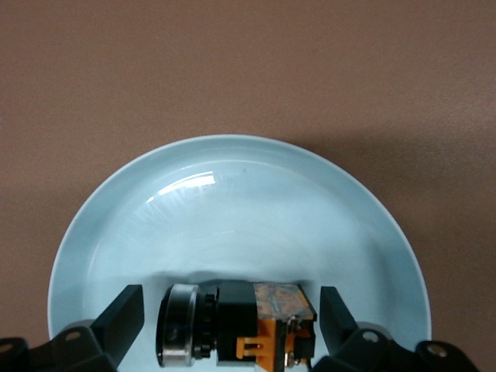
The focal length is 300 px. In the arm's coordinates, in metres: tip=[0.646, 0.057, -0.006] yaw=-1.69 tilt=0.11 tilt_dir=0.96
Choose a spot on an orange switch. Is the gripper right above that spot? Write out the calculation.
Orange switch: at (256, 322)
Where the gripper would land: (231, 302)
Offset right in the picture ≈ 0.017 m
Offset up in the picture ≈ 0.008 m (measured parallel to the ground, though from here the point appears below the landing spot)
Picture right, in the arm's axes = (cos(yaw), sin(yaw)) = (cos(-1.69), sin(-1.69)) = (-0.119, -0.993)
Picture up, in the arm's axes = (-sin(yaw), cos(yaw)) = (0.993, -0.119)
Move = offset right * picture right + offset up * picture up = 0.017 * (-0.119, -0.993) + 0.008 * (0.993, -0.119) = (0.006, -0.018) m
New position = tip + move = (0.646, 0.057) + (0.006, -0.018) = (0.652, 0.039) m
Length of the move = sqrt(0.006^2 + (-0.018)^2) = 0.019 m
Lined up (within 0.02 m)? 0.019 < 0.02, so yes
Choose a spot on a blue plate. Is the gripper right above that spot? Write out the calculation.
Blue plate: at (232, 208)
Where the gripper would land: (231, 302)
Offset right in the picture ≈ 0.004 m
Offset up in the picture ≈ 0.053 m
Picture right, in the arm's axes = (cos(yaw), sin(yaw)) = (cos(-1.69), sin(-1.69)) = (-0.119, -0.993)
Picture up, in the arm's axes = (-sin(yaw), cos(yaw)) = (0.993, -0.119)
Move = offset right * picture right + offset up * picture up = 0.004 * (-0.119, -0.993) + 0.053 * (0.993, -0.119) = (0.052, -0.010) m
New position = tip + move = (0.646, 0.057) + (0.052, -0.010) = (0.698, 0.047) m
Length of the move = sqrt(0.052^2 + (-0.010)^2) = 0.053 m
Lined up (within 0.02 m)? 0.053 >= 0.02, so no
